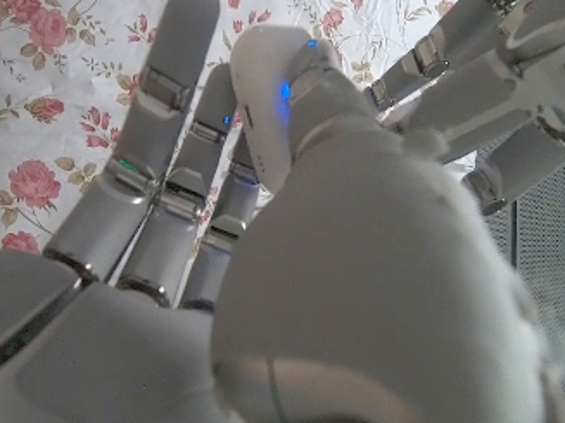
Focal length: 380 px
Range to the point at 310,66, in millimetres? 112 mm
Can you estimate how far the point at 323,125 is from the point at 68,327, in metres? 0.065 m
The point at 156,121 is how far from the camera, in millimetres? 102 mm
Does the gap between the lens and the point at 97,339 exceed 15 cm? no
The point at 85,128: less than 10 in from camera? no
